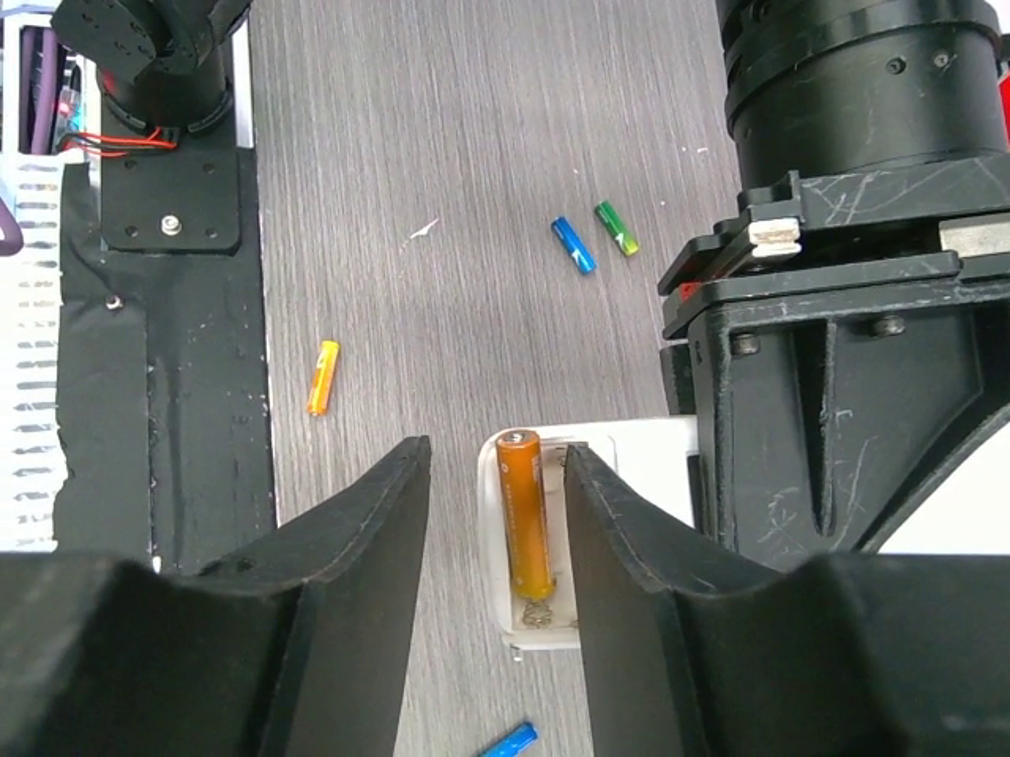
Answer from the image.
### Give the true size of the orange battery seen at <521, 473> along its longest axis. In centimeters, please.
Maybe 4.2 cm.

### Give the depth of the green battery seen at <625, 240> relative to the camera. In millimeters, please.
436 mm from the camera.

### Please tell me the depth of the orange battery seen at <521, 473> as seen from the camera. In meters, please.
It's 0.143 m away.

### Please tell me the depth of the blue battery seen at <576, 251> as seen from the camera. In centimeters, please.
42.2 cm from the camera.

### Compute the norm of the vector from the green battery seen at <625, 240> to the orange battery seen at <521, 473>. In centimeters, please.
roughly 32.6 cm

